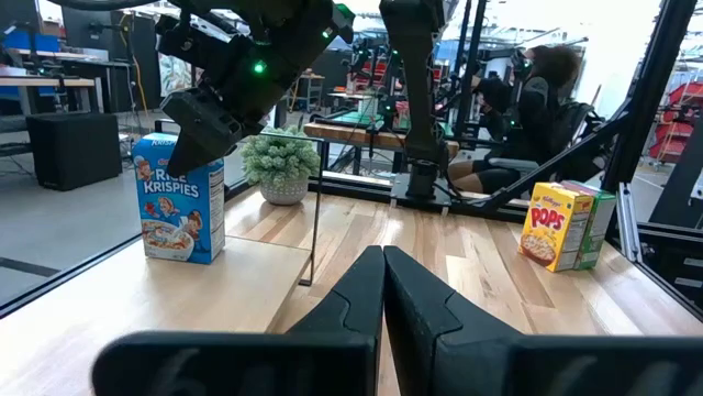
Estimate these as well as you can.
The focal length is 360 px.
Am I, at my fingertips, closer than 25 cm to the blue cereal box at (181, 201)?
Answer:
No.
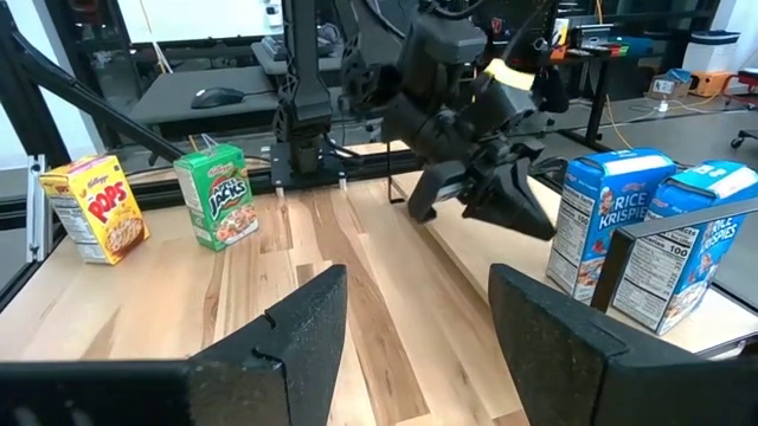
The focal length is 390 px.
Am I, at my fingertips, closer than 70 cm to the green cereal box at (211, 170)?
Answer:
Yes.
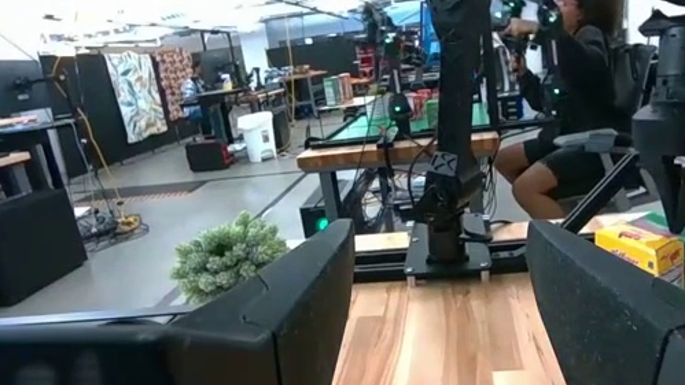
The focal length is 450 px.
Am I, at my fingertips, closer than 60 cm to the yellow box at (652, 250)?
Answer:
Yes.
